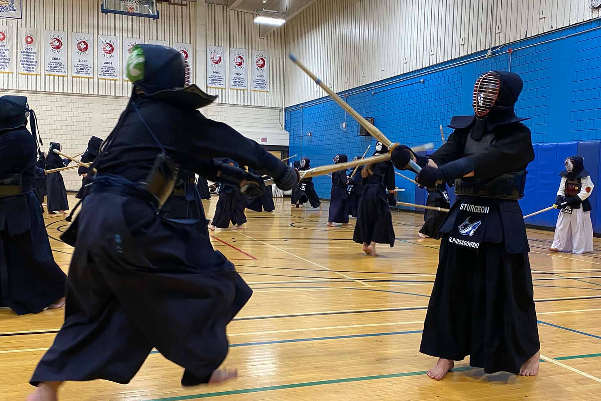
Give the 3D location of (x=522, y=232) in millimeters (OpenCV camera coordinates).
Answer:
(1303, 185, 3161)

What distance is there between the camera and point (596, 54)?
11.0 metres

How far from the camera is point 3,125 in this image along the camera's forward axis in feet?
14.2

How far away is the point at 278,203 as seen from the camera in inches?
845

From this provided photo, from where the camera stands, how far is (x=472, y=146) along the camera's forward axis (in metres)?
3.25

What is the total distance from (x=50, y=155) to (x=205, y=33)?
11.8 m

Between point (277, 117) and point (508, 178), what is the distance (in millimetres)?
22673

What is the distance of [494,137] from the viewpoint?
3142 millimetres

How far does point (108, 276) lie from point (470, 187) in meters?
2.15

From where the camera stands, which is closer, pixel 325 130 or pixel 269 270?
pixel 269 270

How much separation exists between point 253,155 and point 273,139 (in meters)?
22.7

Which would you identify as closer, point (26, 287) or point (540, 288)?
point (26, 287)

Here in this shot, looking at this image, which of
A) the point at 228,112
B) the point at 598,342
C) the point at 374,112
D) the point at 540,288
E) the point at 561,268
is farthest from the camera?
the point at 228,112

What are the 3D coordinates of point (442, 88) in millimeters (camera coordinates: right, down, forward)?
(3966, -3105, 15015)

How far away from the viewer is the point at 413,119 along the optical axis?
16.4 metres

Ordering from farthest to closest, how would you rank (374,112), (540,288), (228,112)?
1. (228,112)
2. (374,112)
3. (540,288)

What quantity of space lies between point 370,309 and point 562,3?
32.0ft

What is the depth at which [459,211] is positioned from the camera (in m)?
3.30

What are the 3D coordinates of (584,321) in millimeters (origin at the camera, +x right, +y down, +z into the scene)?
(2444, 1040, 4645)

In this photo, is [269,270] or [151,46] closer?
[151,46]

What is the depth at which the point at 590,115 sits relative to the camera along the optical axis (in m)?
11.1

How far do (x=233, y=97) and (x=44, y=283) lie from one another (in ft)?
66.8

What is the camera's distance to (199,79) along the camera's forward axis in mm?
23407
